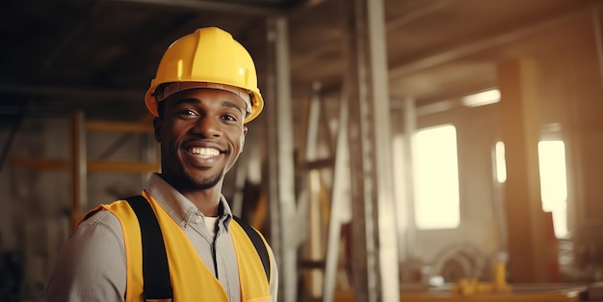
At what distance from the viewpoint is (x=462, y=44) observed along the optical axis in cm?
1030

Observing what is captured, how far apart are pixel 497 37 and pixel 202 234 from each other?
856 cm

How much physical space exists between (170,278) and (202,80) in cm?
65

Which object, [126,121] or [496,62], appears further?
[126,121]

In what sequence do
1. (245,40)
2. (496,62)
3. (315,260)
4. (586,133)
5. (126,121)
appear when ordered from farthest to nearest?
1. (126,121)
2. (586,133)
3. (496,62)
4. (245,40)
5. (315,260)

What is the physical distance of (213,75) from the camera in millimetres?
2246

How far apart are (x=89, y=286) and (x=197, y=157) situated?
522 millimetres

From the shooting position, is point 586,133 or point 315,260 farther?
point 586,133

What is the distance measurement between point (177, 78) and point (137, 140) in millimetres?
15088

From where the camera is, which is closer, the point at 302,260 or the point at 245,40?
the point at 302,260

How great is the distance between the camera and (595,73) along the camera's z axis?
13195mm

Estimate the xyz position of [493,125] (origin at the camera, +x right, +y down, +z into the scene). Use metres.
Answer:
(4.56, -0.59, 15.67)

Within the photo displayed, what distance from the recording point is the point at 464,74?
12.8m

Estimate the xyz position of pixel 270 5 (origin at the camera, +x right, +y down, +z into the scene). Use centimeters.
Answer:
(-36, -167, 760)

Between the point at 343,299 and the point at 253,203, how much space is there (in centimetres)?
343

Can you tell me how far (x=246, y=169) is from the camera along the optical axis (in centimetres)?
1216

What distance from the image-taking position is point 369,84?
5.96 m

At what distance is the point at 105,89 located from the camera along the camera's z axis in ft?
40.9

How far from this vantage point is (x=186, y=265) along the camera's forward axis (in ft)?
6.57

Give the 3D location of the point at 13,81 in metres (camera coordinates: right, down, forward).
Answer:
(-5.16, -1.25, 11.86)

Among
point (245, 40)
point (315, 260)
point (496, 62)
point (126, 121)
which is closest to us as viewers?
point (315, 260)

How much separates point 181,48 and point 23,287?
14300 millimetres

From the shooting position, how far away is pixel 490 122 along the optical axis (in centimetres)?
1572
